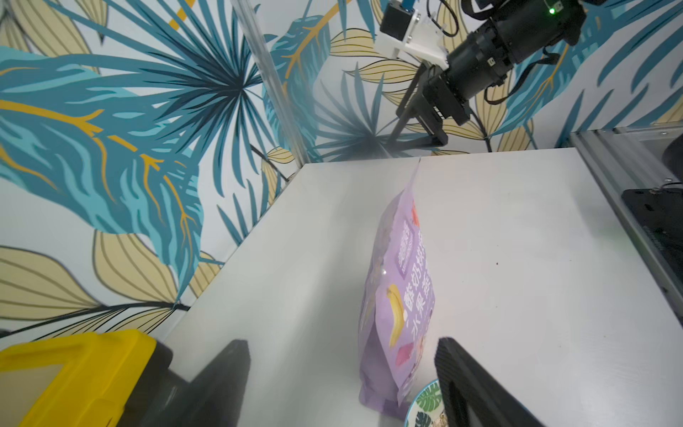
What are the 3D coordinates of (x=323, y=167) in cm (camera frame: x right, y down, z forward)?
(-5.9, -13.5, 77.7)

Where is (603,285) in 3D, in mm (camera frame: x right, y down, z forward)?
(341, 91, 311)

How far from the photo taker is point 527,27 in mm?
233

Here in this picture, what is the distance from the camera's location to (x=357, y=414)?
0.284m

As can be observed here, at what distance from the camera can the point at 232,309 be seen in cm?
44.8

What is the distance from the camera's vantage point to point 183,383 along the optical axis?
0.309 meters

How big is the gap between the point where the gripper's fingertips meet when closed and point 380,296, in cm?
7.7

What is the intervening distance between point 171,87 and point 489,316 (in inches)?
26.44

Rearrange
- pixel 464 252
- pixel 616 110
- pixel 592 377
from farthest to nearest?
pixel 616 110 → pixel 464 252 → pixel 592 377

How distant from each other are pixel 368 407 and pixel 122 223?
468 millimetres

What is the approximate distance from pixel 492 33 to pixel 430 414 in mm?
373

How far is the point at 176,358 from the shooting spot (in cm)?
40.4

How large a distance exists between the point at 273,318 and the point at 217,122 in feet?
1.448

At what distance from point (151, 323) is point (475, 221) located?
2.058 feet

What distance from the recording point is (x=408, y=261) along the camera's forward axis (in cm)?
20.7

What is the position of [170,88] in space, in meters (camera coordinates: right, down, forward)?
(-0.342, -0.230, 0.478)

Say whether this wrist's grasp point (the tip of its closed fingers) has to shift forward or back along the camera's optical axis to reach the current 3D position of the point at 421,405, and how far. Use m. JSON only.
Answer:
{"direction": "forward", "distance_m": 0.144}

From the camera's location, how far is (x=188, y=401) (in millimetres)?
64

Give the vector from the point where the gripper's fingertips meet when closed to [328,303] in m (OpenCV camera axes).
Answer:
(-0.022, 0.094, 0.308)

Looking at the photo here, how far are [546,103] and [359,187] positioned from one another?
1.498 feet

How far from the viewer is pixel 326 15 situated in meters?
0.576

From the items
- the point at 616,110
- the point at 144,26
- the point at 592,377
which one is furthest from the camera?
the point at 616,110

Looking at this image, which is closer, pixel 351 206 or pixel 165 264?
pixel 165 264

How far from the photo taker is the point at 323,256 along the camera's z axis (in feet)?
1.603

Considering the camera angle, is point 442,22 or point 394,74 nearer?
point 442,22

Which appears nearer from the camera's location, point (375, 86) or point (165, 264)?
point (165, 264)

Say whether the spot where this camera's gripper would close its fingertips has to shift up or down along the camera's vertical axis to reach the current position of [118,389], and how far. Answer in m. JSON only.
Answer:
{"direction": "down", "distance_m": 0.108}
